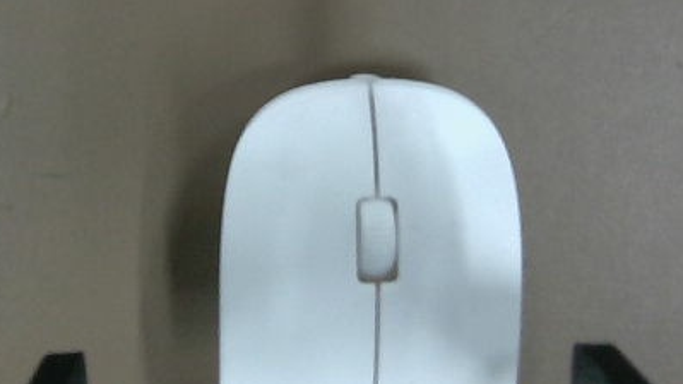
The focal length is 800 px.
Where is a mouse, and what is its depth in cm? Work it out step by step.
Position in the image: (370, 228)
Opposite edges: (219, 282), (521, 282)
Span in the image = 521 - 219 = 302 px
Real span ≈ 5.6 cm
Depth = focal length * real span / span in the image = 800 * 5.6 / 302 = 14.8 cm
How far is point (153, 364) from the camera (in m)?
0.172
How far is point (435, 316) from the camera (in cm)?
14.7
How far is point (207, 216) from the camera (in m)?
0.164
